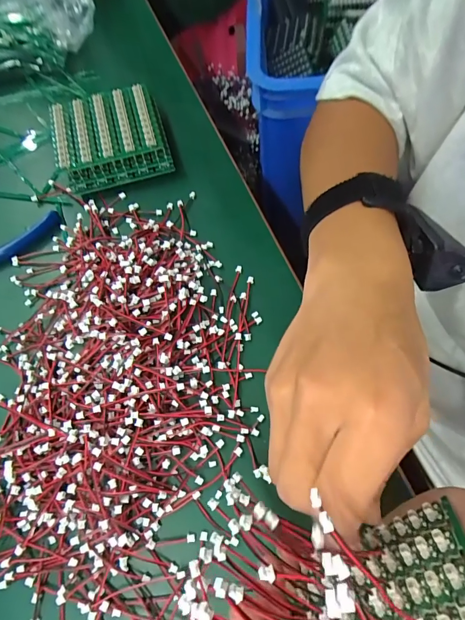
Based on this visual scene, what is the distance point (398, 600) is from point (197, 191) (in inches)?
11.42

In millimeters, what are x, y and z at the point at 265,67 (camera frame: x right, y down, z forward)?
(58, -428, 662)

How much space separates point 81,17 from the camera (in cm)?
40.0

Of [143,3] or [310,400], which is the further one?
[143,3]

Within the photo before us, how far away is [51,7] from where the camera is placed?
15.05 inches

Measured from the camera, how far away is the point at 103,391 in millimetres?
242

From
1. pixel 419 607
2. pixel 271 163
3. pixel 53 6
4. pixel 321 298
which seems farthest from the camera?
pixel 271 163

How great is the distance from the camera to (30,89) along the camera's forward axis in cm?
38.2

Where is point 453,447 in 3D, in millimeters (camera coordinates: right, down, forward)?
(210, 131, 356)

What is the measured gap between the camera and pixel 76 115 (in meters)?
0.324

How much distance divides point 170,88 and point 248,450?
13.12 inches

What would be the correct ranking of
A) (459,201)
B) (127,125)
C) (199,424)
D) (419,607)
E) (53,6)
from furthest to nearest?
1. (53,6)
2. (127,125)
3. (459,201)
4. (199,424)
5. (419,607)

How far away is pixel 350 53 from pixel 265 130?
8.74 inches

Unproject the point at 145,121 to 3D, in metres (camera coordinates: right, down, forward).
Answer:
(-0.073, -0.158, 0.315)

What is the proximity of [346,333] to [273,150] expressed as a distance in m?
0.419

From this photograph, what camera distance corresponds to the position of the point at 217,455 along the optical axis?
0.238 m

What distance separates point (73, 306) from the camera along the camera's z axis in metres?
0.268

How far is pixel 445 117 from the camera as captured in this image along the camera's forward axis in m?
0.250

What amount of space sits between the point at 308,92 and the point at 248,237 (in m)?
0.238

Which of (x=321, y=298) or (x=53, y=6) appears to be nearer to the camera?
(x=321, y=298)

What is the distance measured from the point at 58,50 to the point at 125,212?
0.714 ft

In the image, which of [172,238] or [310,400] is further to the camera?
[172,238]

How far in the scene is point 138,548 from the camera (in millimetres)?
218
